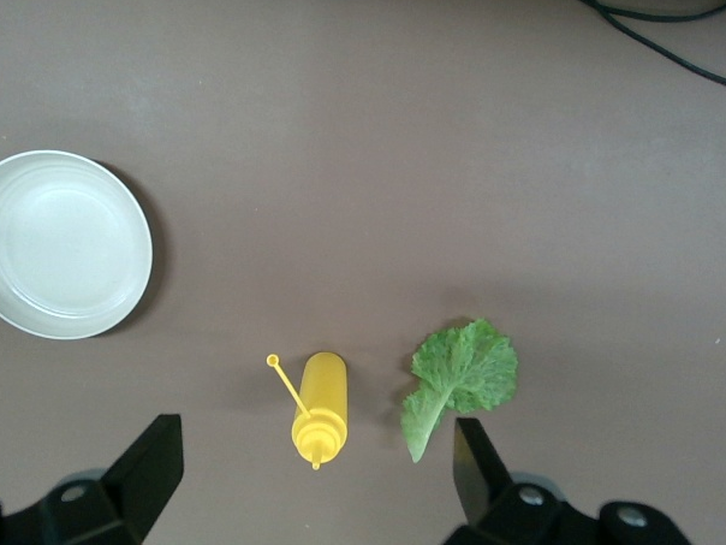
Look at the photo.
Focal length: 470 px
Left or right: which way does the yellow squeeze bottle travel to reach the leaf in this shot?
right
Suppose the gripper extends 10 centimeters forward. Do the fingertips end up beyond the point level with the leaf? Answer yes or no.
no
